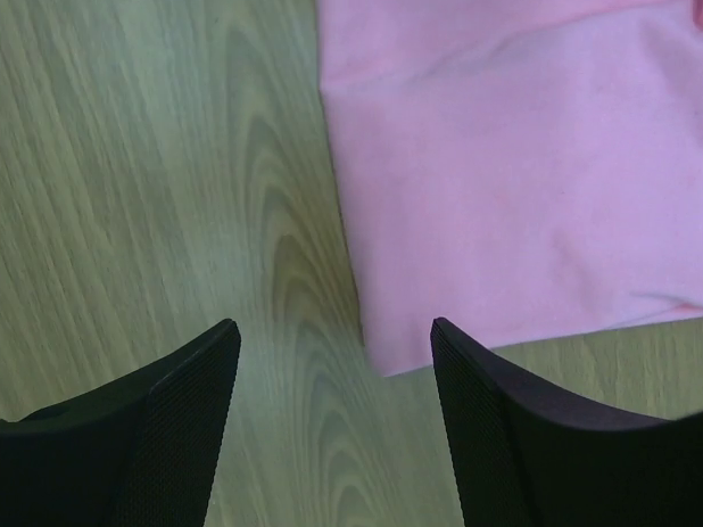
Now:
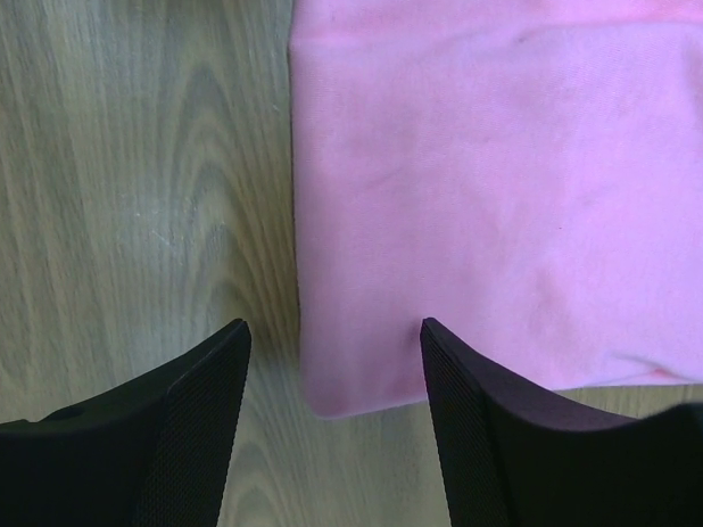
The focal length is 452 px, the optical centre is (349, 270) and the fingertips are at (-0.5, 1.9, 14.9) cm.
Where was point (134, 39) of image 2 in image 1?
[206, 107]
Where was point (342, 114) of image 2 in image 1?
[366, 134]
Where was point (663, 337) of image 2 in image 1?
[679, 273]
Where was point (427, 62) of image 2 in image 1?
[427, 79]
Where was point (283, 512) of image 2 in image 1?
[368, 469]
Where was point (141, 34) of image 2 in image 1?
[211, 103]
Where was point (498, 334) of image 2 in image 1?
[525, 290]
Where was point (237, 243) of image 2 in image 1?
[300, 247]
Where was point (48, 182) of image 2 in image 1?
[157, 222]
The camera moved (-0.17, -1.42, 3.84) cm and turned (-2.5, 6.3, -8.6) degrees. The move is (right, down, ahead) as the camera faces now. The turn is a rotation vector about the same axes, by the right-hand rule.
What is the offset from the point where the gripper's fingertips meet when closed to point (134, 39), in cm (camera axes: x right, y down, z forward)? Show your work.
Same point in image 1: (206, 107)
Lens distortion: small
Corrected for the turn = (206, 107) rotated by (2.5, -6.3, 8.6) degrees = (176, 53)
Parallax in x = 176 - 134 = 42 px
Pixels from centre = 176 - 349 = -173 px
Depth = (focal length * move right - pixels from centre * move ahead) / parallax = (452 * (-0.17) - (-173) * 3.84) / 42 = (-76.84 - (-664.32)) / 42 = 587.48 / 42 = 14.0 cm
Right of the camera ≈ -6.8 cm
Down from the camera ≈ -7.3 cm
Offset = (right, down, depth) - fingertips = (-6.8, -7.3, 14.0) - (-0.5, 1.9, 14.9) = (-6.3, -9.2, -0.9) cm
Would closing now pinch that exact spot? no
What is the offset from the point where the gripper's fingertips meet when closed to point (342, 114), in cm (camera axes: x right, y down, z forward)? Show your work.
Same point in image 1: (366, 134)
Lens distortion: small
Corrected for the turn = (366, 134) rotated by (2.5, -6.3, 8.6) degrees = (338, 113)
Parallax in x = 338 - 342 = -4 px, too small to triangulate
Depth ≈ 14.8 cm
Right of the camera = (x - centre x) * depth / focal length = (342 - 349) * 14.8 / 452 = -0.2 cm
Down from the camera = (y - centre y) * depth / focal length = (114 - 270) * 14.8 / 452 = -5.1 cm
Offset = (right, down, depth) - fingertips = (-0.2, -5.1, 14.8) - (-0.5, 1.9, 14.9) = (0.3, -7.0, -0.1) cm
Would closing now pinch that exact spot? no
